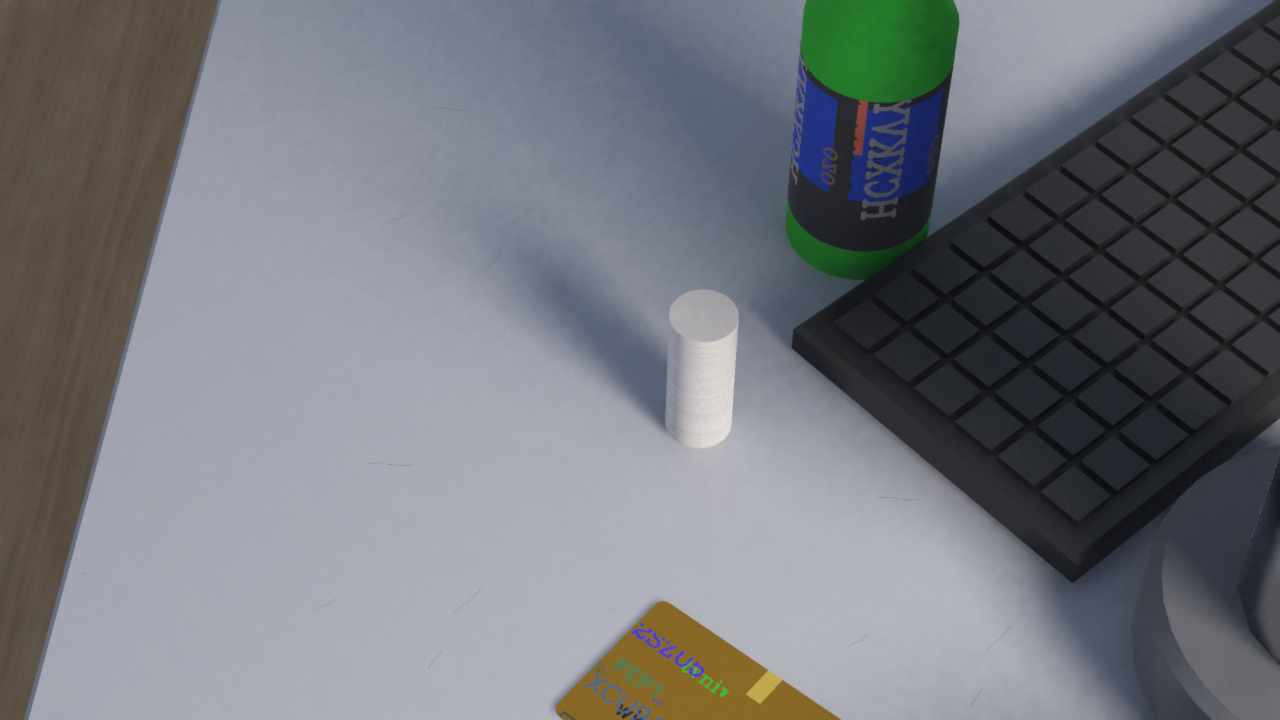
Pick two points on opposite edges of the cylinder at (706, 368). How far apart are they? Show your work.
True size ≈ 2.2 cm
Edge pixels: (667, 367), (734, 370)
Size in the image = √((734 − 667)² + (370 − 367)²) = 67 px
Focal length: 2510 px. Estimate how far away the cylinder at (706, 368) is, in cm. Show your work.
Depth = focal length × true size / size in the image = 2510 × 2.2 / 67 = 82.4 cm
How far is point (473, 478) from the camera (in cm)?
82.7
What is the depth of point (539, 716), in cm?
76.9
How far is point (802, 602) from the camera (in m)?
0.798
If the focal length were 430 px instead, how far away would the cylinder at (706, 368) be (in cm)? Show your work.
Depth = focal length × true size / size in the image = 430 × 2.2 / 67 = 14.1 cm
